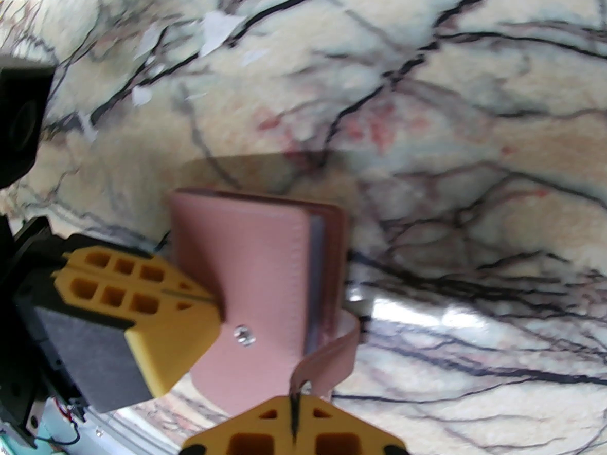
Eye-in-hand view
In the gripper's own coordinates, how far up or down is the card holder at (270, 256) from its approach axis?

Up by 0.9 in.

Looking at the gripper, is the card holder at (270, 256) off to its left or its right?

Left.

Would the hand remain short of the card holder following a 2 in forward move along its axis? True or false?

False.

